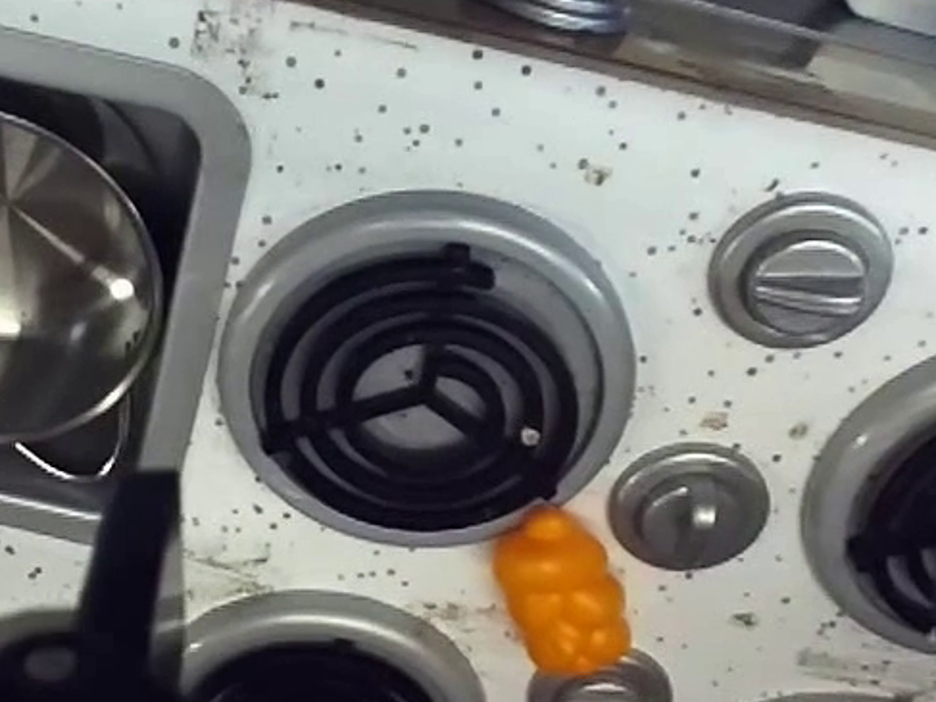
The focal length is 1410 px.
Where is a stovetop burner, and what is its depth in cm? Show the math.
Pixel: (418, 381)
Edge pixels: (261, 433), (566, 361)
Size in pixels = sqrt((566 - 261)^2 + (433 - 361)^2) = 313 px
Physical size: about 10.2 cm
Distance = focal length * physical size / size in pixels = 1410 * 10.2 / 313 = 45.9 cm
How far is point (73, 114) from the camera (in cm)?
43.6
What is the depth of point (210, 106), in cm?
41.4
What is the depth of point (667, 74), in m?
0.413
